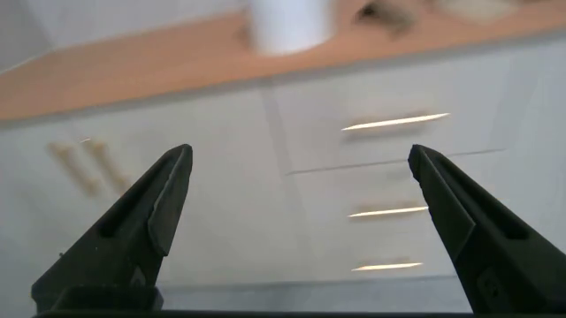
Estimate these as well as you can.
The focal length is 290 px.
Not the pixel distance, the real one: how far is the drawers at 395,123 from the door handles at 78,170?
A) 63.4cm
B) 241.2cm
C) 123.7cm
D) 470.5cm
A)
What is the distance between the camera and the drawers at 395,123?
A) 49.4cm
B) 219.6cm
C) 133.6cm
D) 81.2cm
A)
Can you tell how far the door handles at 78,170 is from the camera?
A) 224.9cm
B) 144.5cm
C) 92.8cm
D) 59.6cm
D)
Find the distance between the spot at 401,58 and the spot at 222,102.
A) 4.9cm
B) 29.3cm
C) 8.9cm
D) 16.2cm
B)
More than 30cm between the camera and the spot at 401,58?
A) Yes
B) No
A)
